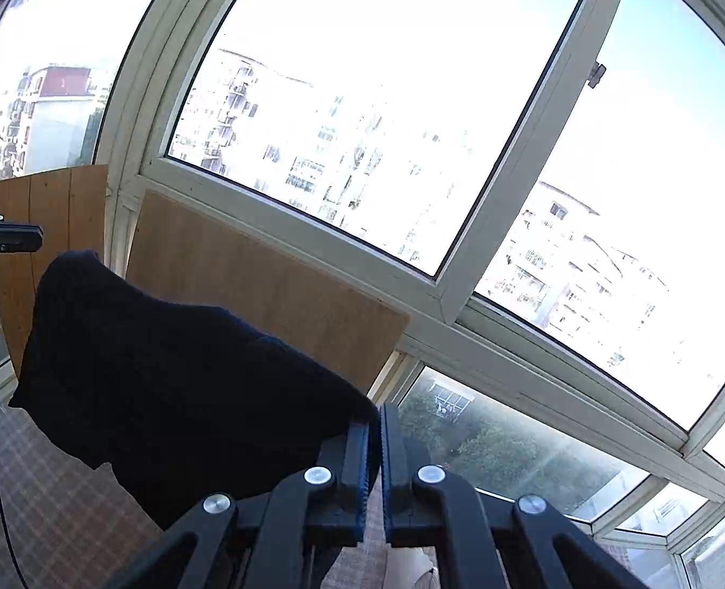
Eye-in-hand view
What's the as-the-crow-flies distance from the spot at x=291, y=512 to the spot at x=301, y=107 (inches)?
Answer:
21.9
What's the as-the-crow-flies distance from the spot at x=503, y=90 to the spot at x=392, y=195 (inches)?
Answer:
10.3
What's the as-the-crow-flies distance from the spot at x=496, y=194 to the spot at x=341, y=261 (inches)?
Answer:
10.7
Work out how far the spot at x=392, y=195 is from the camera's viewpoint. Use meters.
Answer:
0.517
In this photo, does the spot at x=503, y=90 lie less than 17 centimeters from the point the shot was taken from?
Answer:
no
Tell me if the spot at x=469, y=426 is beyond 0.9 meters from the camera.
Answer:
no
